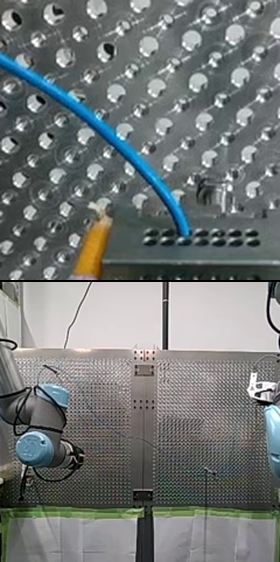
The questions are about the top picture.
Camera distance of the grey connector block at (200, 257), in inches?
4.4 inches
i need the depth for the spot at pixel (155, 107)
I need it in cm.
26.7 centimeters
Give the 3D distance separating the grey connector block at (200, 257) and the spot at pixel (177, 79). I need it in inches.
6.2 inches
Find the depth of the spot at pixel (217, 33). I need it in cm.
24.8 centimeters
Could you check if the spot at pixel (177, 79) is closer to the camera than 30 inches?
Yes
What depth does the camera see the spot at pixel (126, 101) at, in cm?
26.8 centimeters
